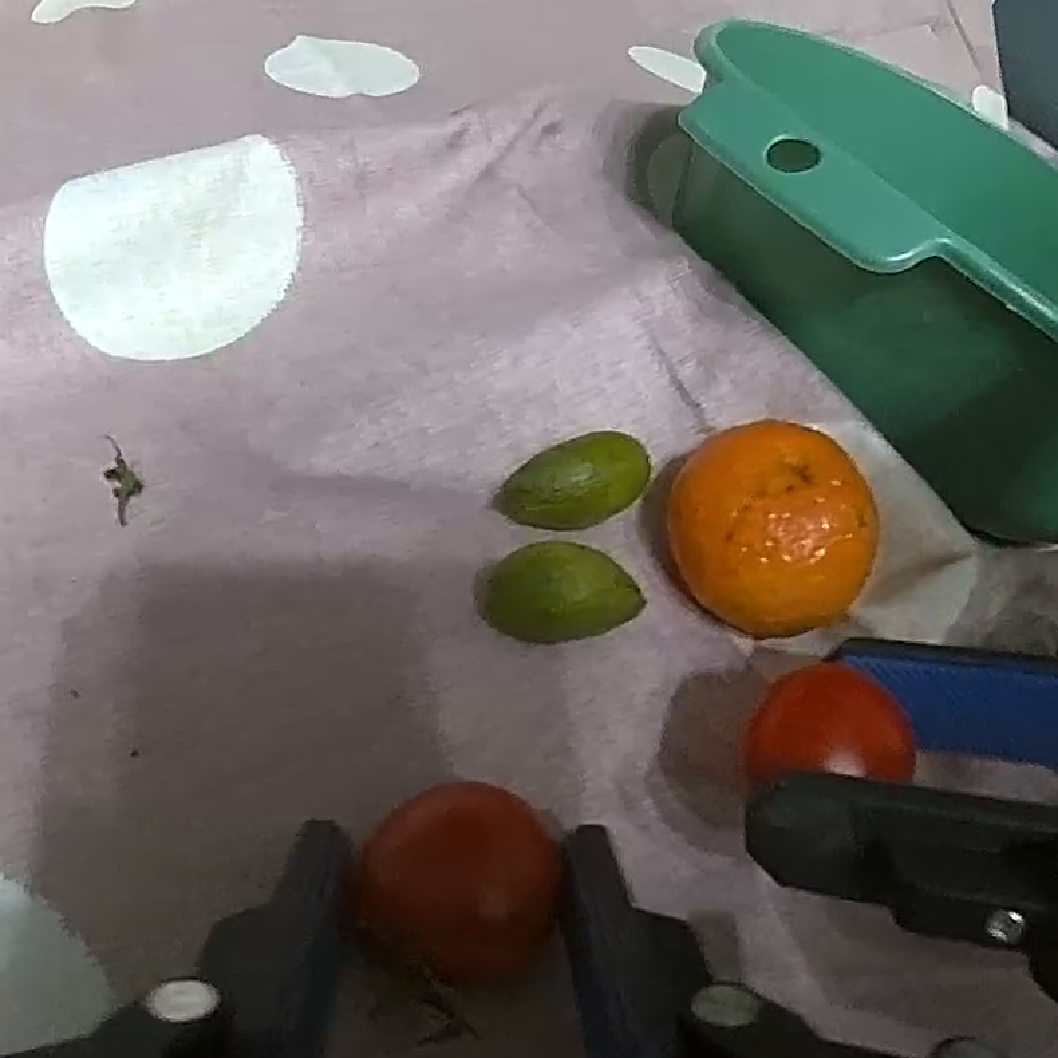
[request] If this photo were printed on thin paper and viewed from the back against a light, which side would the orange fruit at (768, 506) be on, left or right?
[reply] left
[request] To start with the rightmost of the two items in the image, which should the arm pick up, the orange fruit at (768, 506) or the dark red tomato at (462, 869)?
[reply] the orange fruit
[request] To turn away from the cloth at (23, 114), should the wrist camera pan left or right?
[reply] right
